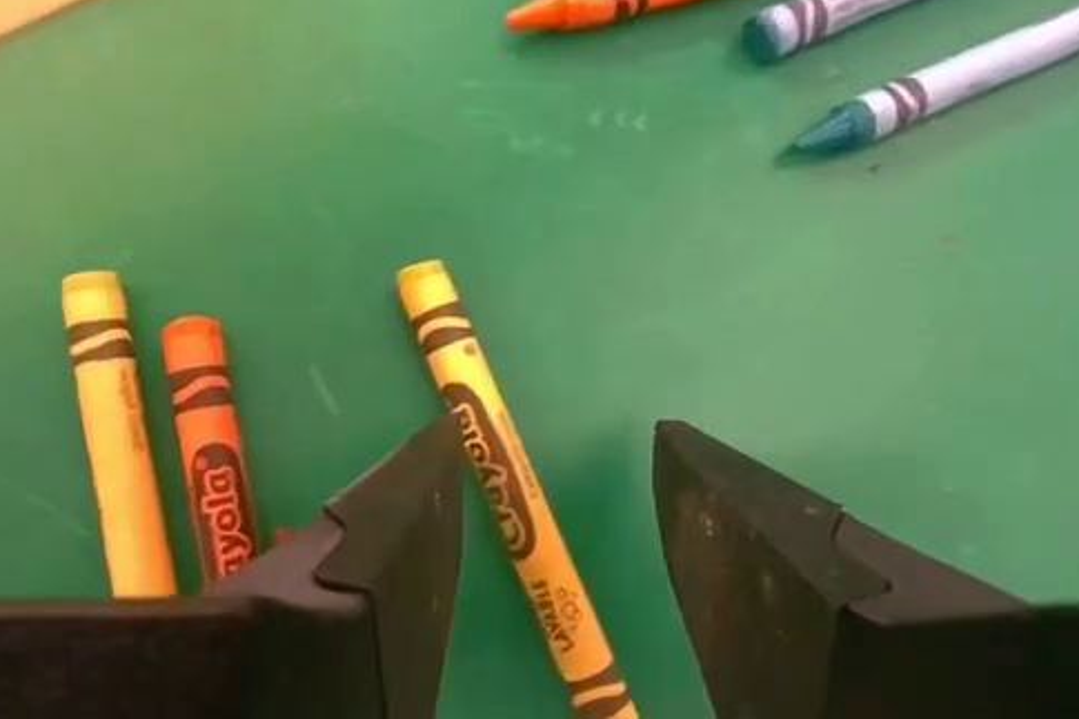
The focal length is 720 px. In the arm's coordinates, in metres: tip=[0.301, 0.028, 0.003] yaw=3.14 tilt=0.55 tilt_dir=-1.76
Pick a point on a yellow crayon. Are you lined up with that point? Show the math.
Yellow crayon: at (488, 452)
Where the gripper would land: (550, 452)
Offset right in the picture ≈ -0.011 m
Offset up in the picture ≈ 0.000 m
Picture right, in the arm's axes = (cos(yaw), sin(yaw)) = (cos(3.14), sin(3.14)) = (-1.000, 0.002)
Picture up, in the arm's axes = (-sin(yaw), cos(yaw)) = (-0.002, -1.000)
Move = offset right × picture right + offset up × picture up = -0.011 × (-1.000, 0.002) + 0.000 × (-0.002, -1.000) = (0.011, 0.000) m
Goal = tip + move = (0.301, 0.028) + (0.011, 0.000) = (0.312, 0.028) m
Length of the move = √(0.011² + 0.000²) = 0.011 m
Lined up (within 0.02 m)? 0.011 < 0.02, so yes
